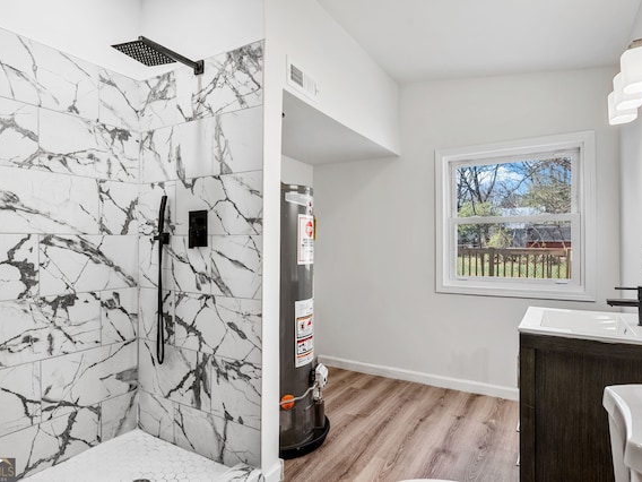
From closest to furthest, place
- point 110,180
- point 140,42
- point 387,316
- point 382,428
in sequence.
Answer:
point 140,42 → point 110,180 → point 382,428 → point 387,316

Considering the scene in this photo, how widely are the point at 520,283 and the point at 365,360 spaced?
1.61m

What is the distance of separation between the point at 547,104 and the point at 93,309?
3.61 m

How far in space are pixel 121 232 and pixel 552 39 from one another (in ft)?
10.2

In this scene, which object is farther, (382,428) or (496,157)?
(496,157)

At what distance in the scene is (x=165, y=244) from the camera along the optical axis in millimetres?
2273

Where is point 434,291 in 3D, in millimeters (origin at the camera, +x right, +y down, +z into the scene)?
(1042, 463, 3586)

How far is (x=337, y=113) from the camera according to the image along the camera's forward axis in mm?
2648

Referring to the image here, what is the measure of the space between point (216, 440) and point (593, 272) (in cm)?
293

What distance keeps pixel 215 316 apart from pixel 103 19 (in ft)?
6.06

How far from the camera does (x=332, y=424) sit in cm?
276

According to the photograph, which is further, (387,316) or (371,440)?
(387,316)

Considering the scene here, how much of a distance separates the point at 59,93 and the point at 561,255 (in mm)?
3722

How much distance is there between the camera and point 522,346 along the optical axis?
1.88 metres

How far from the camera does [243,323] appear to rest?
1987 millimetres

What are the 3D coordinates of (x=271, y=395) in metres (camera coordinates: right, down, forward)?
(-0.26, 0.80, 1.98)

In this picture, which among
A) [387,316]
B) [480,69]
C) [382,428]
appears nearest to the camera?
[382,428]

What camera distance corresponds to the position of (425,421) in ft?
9.38

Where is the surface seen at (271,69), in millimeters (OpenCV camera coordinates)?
(-255, -880, 1965)

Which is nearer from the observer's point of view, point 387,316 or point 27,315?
point 27,315

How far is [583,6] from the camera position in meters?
2.30

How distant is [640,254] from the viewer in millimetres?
2292

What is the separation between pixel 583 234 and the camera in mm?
3089
